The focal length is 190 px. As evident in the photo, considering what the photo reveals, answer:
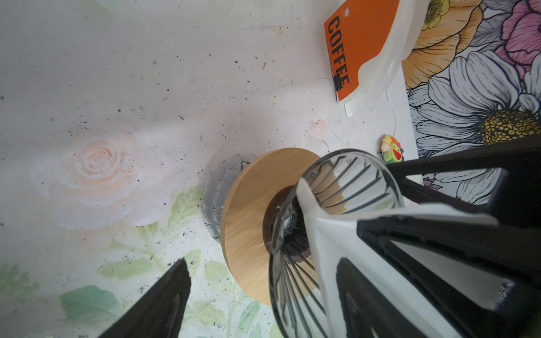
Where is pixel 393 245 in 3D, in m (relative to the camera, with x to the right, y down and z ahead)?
(0.070, 0.042, 0.102)

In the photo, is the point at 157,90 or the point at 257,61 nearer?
the point at 157,90

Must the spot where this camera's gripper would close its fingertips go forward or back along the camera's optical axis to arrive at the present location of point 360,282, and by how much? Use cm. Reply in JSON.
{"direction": "back", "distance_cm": 1.7}

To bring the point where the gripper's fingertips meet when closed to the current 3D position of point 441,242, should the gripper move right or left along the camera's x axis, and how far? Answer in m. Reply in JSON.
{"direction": "right", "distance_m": 0.077}

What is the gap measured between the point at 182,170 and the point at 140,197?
0.159 ft

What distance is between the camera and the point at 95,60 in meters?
0.187

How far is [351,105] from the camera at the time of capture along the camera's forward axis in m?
0.338

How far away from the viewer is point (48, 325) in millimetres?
169

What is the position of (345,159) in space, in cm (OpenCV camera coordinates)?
(5.0, -0.2, 11.6)

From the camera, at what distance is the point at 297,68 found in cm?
29.7

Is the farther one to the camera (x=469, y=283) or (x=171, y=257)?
(x=171, y=257)

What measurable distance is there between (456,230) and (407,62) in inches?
21.94

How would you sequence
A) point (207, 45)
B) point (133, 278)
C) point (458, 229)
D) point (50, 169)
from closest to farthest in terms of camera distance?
point (458, 229) → point (50, 169) → point (133, 278) → point (207, 45)

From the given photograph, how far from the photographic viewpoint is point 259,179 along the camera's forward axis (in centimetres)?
14.4

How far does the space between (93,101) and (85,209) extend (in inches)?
3.85

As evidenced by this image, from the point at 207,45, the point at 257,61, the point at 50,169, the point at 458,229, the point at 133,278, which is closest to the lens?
the point at 458,229

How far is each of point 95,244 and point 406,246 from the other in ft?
0.835

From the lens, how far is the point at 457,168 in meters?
0.119

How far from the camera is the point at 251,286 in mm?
139

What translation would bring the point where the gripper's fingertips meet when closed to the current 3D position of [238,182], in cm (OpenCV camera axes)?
(-1.8, -3.7, 4.4)

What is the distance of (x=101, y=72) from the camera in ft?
0.619

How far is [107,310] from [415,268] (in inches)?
10.36

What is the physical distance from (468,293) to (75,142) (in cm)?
29.6

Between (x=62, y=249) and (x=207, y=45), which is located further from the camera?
(x=207, y=45)

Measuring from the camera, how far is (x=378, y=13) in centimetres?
23.9

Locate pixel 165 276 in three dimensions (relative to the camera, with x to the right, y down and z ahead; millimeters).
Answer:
(-41, 45, 79)

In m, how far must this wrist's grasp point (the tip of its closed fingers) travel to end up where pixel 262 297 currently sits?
0.066
